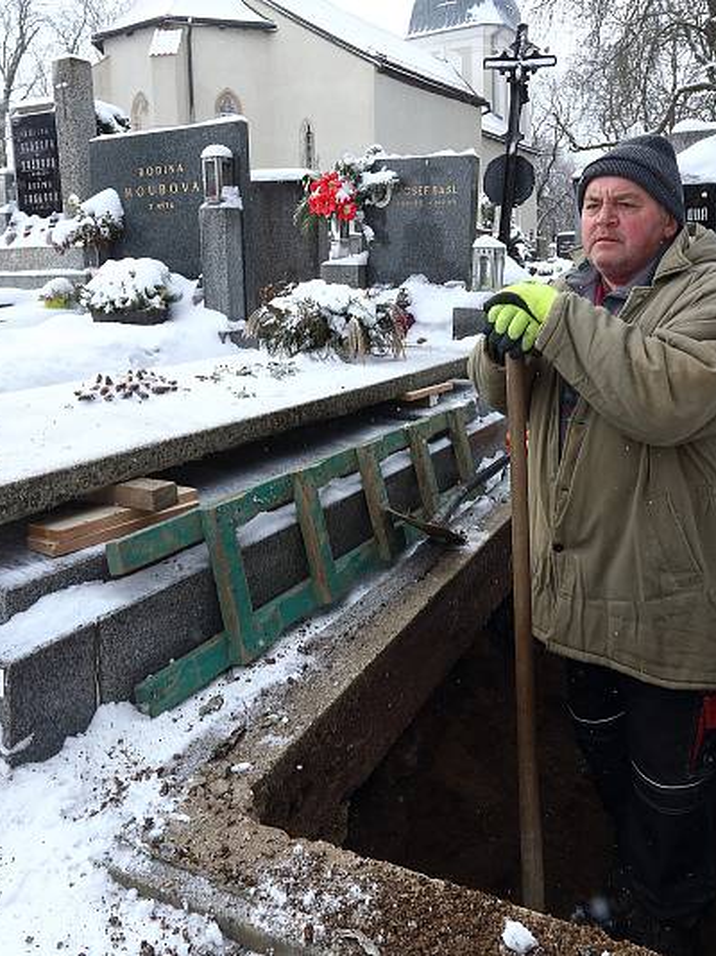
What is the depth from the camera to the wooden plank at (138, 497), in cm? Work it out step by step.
Edge pixels: (89, 494), (174, 505)
Actual size parallel to the image plane ≈ 25.2 cm
Size in pixels = √((174 − 89)² + (505 − 494)²) = 86 px
Focal length ≈ 870 px
Depth = focal length × actual size / size in pixels = 870 × 25.2 / 86 = 254.9 cm
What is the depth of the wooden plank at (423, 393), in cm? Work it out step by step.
Edge pixels: (400, 401), (454, 386)
Actual size parallel to the image plane ≈ 29.4 cm
Size in pixels = √((454 − 400)² + (401 − 386)²) = 56 px
Depth = focal length × actual size / size in pixels = 870 × 29.4 / 56 = 456.8 cm
